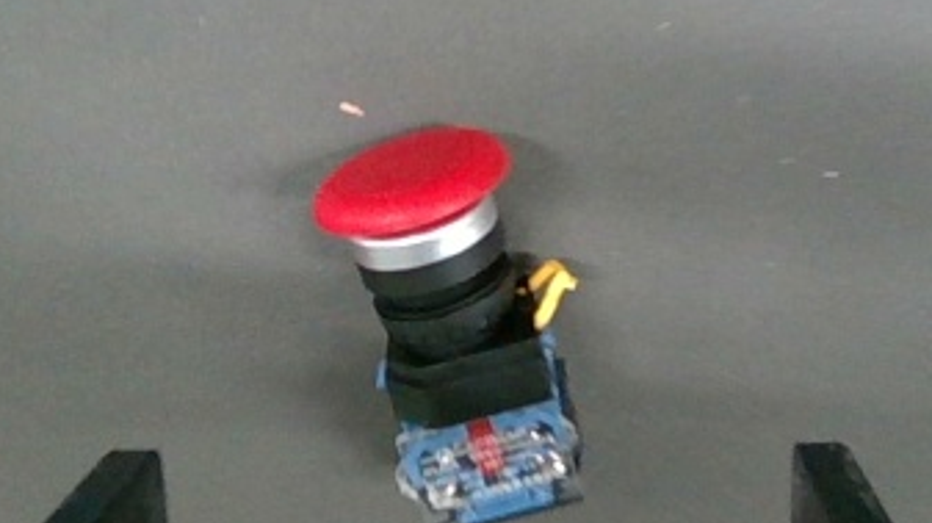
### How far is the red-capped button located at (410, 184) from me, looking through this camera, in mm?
203 mm

